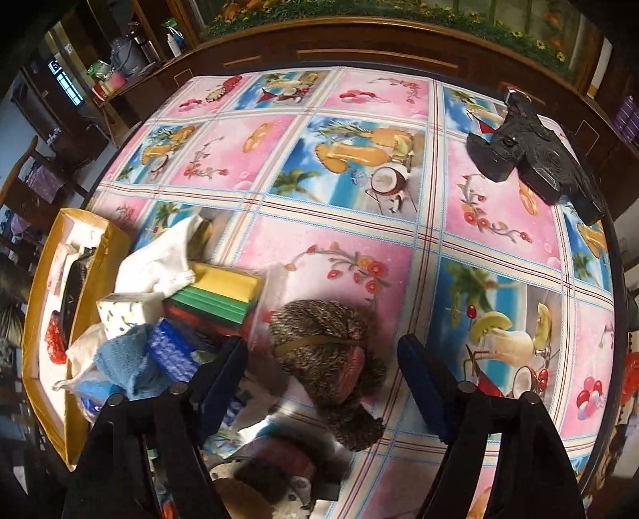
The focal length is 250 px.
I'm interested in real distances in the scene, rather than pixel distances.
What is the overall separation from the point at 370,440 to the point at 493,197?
0.220 m

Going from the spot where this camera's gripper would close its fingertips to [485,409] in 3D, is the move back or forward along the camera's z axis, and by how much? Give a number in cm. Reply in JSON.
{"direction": "back", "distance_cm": 7.2}

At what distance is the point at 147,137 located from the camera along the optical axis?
0.965 ft

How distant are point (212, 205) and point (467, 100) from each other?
14.15 inches

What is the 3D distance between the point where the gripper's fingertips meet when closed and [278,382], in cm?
5.4

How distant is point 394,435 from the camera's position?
0.131 meters

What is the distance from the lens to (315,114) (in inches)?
9.78

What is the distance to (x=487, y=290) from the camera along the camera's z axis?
15.6 cm

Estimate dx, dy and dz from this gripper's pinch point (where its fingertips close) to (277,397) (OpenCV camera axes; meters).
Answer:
(-0.032, 0.046, 0.020)

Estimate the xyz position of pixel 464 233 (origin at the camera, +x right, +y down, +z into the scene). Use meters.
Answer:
(0.113, -0.032, 0.174)

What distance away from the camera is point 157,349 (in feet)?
0.365

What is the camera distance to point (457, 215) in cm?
18.0

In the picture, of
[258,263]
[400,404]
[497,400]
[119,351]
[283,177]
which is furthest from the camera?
[283,177]

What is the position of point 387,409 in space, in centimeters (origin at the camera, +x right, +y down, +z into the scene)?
(4.1, 8.7, 13.8)

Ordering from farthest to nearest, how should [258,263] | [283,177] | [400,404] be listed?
[283,177] → [258,263] → [400,404]

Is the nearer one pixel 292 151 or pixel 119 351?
pixel 119 351

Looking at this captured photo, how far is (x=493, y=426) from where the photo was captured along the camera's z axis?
5.6 cm

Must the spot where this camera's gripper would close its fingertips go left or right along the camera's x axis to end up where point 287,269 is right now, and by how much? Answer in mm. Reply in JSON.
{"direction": "left", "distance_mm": 28}

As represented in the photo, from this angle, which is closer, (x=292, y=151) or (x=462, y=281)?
(x=462, y=281)

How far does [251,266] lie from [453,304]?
15.2 cm

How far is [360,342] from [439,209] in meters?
0.132

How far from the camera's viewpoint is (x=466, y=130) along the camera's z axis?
217 mm

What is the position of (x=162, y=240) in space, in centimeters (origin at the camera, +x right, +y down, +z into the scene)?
(-14.1, -2.9, 18.3)

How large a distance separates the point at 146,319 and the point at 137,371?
1.86 inches

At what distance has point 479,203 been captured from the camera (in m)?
0.182

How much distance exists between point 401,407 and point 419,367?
7.2 cm

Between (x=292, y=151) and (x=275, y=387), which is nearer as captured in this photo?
(x=275, y=387)
